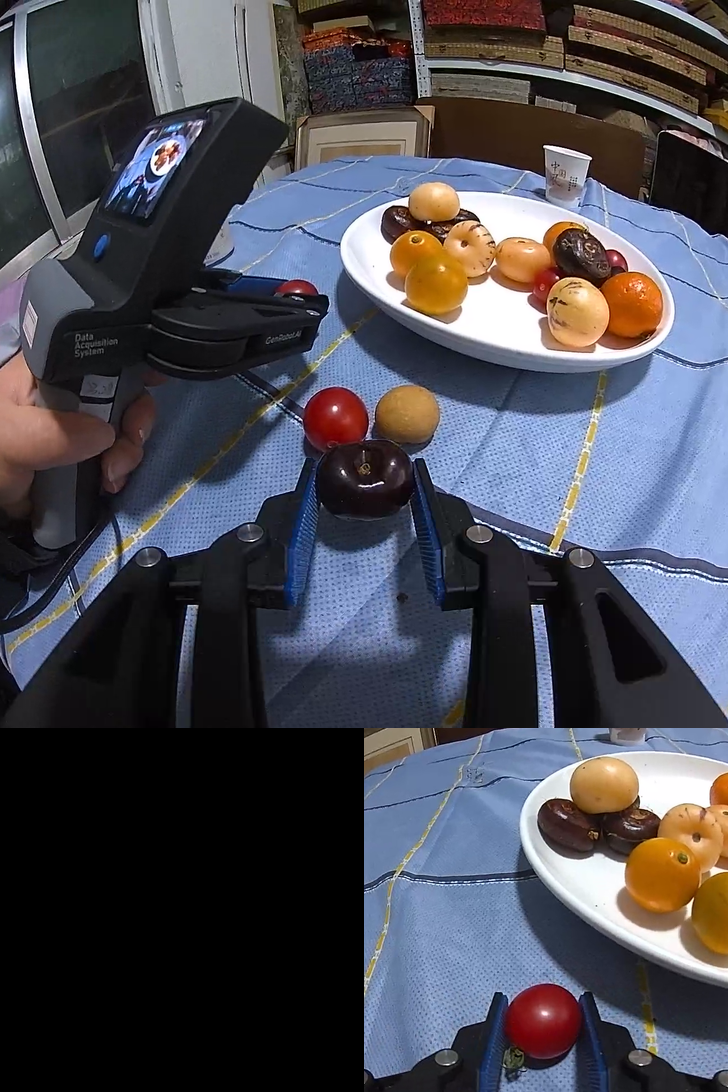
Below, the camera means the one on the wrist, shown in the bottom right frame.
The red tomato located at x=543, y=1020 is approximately 3.0 cm in width.
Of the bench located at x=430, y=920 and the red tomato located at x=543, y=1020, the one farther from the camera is the bench.
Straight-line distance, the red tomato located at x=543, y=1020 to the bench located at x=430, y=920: 10.4 cm.
